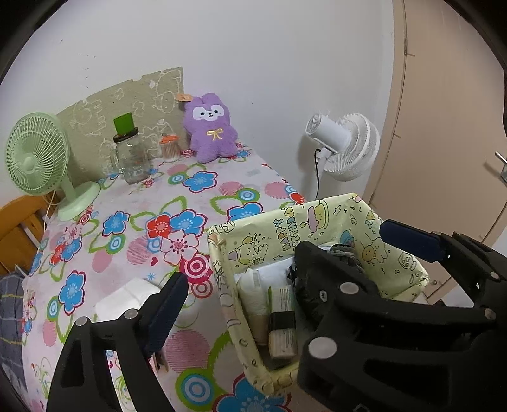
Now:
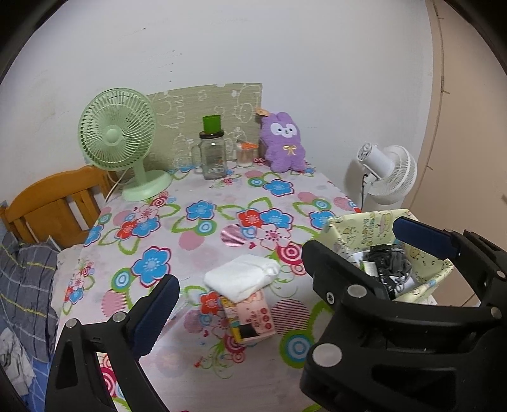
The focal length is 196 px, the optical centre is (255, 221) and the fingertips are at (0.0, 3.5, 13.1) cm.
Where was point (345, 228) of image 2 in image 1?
[245, 237]
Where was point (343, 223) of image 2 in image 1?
[235, 232]
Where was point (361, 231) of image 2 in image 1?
[274, 236]
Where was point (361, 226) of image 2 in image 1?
[271, 229]
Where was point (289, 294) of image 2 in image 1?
[187, 323]
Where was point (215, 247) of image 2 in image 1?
[121, 267]
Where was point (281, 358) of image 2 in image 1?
[179, 399]
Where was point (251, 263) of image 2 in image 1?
[131, 292]
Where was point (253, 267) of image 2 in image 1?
[131, 298]
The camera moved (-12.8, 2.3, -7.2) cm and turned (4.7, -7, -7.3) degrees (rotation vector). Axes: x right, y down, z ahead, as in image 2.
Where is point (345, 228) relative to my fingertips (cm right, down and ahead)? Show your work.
In image 1: (245, 237)
Lens distortion: too large to triangulate
Depth ≈ 27.9 cm
Right of the camera ≈ 13.9 cm
Down from the camera ≈ 1.1 cm
Offset = (right, down, depth) - fingertips = (13.9, 1.1, 27.9) - (0.0, 3.5, 13.1) = (13.9, -2.4, 14.8) cm
Between the fingers? no
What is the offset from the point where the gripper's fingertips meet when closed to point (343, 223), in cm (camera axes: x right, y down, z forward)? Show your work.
In image 1: (235, 232)
Lens distortion: too large to triangulate
Depth ≈ 27.1 cm
Right of the camera ≈ 13.0 cm
Down from the camera ≈ 0.3 cm
Offset = (right, down, depth) - fingertips = (13.0, 0.3, 27.1) - (0.0, 3.5, 13.1) = (13.0, -3.2, 14.0) cm
Between the fingers? no
